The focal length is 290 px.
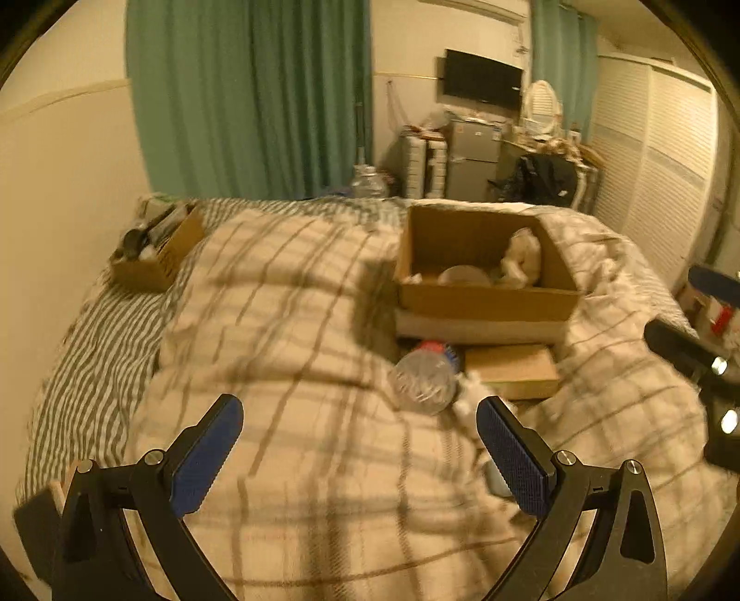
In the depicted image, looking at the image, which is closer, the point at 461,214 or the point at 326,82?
the point at 461,214

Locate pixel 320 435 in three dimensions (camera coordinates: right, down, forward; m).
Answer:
(-0.028, 0.087, 0.194)

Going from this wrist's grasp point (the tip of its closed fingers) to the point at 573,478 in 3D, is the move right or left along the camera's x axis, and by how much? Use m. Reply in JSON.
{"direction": "right", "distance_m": 0.060}

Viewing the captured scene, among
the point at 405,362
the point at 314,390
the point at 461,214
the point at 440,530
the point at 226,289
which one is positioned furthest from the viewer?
the point at 461,214

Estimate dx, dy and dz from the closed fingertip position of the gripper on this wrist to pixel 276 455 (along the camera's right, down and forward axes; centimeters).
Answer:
(-5.6, 6.0, 4.3)

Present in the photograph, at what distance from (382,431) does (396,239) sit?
367mm

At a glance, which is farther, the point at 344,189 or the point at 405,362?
the point at 344,189

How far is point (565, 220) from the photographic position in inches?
17.97

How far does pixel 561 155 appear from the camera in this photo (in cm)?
112.3

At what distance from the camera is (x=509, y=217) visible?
379 mm

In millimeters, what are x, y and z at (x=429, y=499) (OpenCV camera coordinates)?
(49, 126, 162)

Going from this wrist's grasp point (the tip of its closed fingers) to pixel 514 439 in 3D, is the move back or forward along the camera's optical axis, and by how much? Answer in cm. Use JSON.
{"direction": "back", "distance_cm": 5.3}

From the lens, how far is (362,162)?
2.178 m

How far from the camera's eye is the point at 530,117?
67.01 inches

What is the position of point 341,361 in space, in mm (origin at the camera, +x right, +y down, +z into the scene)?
(-17, 43, 269)

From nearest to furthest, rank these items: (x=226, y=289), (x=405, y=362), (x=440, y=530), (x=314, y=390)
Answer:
(x=440, y=530), (x=314, y=390), (x=405, y=362), (x=226, y=289)

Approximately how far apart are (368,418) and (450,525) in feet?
0.366

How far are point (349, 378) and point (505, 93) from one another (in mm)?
2681

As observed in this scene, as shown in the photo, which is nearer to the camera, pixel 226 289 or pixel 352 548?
pixel 352 548

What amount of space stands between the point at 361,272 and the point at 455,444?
277mm

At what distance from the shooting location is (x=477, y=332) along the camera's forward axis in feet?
1.009

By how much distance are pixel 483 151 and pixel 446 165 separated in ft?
1.070

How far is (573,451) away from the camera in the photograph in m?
0.171

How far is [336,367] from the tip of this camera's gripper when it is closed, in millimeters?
132

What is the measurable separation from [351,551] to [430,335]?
0.812ft

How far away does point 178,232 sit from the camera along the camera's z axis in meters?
0.495

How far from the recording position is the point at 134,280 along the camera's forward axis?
18.09 inches
